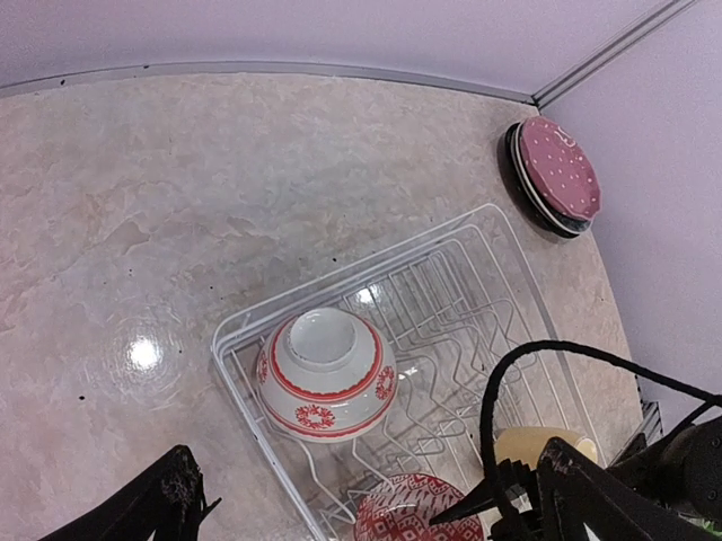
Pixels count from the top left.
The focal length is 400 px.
what is distance of the point at <399, 450> to the camera
(in m) Number only.
Answer:
0.383
camera to the point at <526, 197> distance pls
(in m) Number only.
Answer:
0.580
The point at <120, 239> is how far from the camera (m)? Number only.
Answer:
0.315
What's the depth of the point at <492, 315> in this frame (m)? Number only.
Answer:
0.499
Need the closer of the point at <115, 504> and the point at <527, 281> to the camera.
Answer:
point at <115, 504>
The point at <399, 450> is how far from the point at <96, 238> (m)? Number only.
Answer:
0.360
How far is the point at <96, 238> from where the picture was taken (m)? Number only.
Answer:
0.303
Could you work out the distance between the point at <115, 504> and the point at <526, 197> (m)? Number only.
Answer:
0.624
